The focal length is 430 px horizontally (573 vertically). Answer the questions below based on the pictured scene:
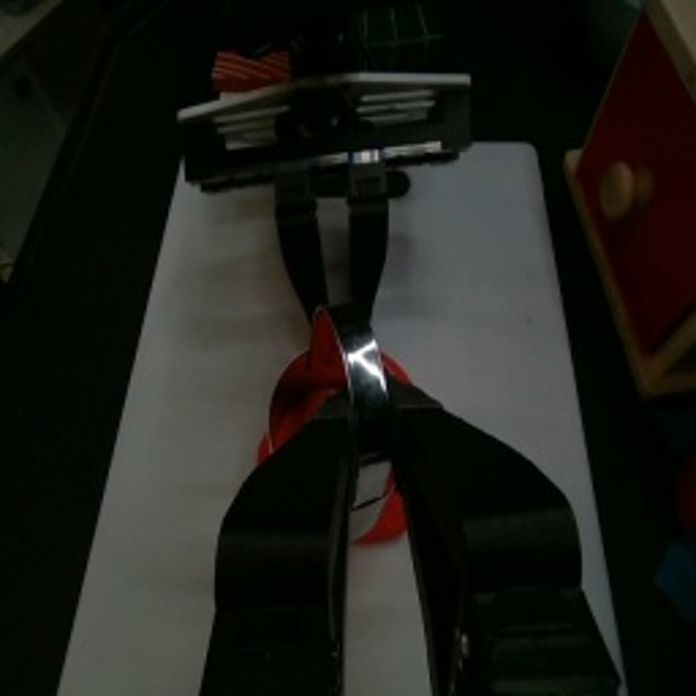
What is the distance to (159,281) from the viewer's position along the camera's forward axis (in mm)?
283

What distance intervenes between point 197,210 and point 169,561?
179 mm

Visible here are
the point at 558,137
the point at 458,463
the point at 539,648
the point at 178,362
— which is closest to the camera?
the point at 539,648

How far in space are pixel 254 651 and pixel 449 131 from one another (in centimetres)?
19.5

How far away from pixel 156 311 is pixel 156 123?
0.142 m

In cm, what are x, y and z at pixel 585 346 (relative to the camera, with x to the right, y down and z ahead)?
(14.4, -0.1, 25.6)

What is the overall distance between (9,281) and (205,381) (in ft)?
0.535

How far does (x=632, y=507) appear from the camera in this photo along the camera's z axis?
8.72 inches

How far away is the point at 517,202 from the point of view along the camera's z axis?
0.296 meters

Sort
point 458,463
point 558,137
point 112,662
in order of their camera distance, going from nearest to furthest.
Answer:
point 458,463, point 112,662, point 558,137

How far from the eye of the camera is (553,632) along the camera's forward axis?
0.066 m

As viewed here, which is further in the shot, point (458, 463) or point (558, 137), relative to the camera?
point (558, 137)

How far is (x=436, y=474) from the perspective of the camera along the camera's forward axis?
8.5 cm

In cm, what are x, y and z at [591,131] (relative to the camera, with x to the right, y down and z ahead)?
(15.8, -10.5, 27.4)

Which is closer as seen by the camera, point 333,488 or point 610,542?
point 333,488

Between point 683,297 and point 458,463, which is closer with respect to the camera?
point 458,463

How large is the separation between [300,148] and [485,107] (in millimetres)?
195

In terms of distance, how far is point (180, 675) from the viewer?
0.658 feet

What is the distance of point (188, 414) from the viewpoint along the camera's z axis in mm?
248

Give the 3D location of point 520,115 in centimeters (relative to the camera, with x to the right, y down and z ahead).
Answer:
(13.5, -13.7, 33.1)

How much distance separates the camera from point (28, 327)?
27.9cm

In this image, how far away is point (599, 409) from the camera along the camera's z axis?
0.241 metres

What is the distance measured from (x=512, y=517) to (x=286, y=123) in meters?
0.177
